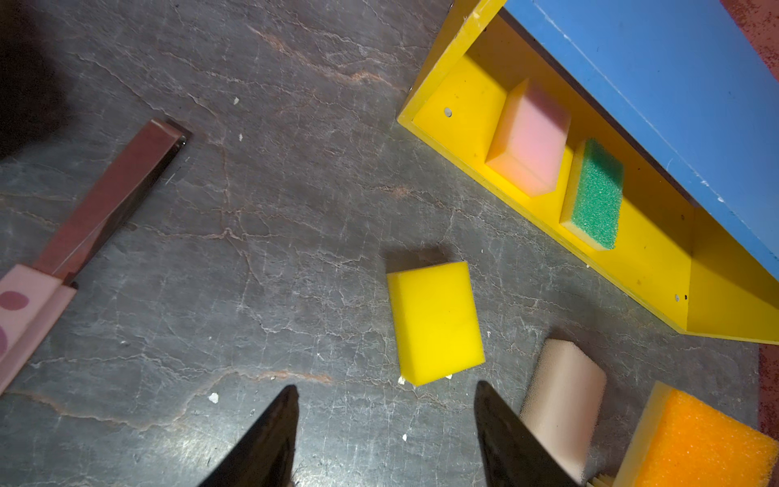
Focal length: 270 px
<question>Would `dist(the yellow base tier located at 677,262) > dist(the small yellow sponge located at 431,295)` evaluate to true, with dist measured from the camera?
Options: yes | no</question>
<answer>yes</answer>
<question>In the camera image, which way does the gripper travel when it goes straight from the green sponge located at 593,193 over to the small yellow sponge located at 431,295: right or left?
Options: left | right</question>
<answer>left</answer>
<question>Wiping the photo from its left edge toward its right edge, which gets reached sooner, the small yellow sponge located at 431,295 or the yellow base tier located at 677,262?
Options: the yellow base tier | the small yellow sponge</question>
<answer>the small yellow sponge</answer>
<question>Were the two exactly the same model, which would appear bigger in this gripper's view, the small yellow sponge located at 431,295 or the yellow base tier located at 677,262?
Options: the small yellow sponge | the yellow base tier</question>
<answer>the small yellow sponge</answer>
